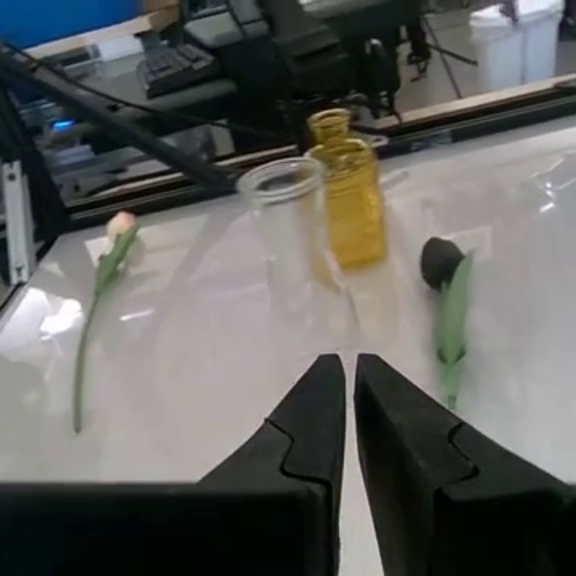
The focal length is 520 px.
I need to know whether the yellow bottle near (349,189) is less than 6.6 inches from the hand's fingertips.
No

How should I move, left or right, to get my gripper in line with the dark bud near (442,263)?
right

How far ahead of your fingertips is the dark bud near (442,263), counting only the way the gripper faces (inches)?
10.6

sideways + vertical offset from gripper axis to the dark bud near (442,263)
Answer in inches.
right 3.7 and down 2.4

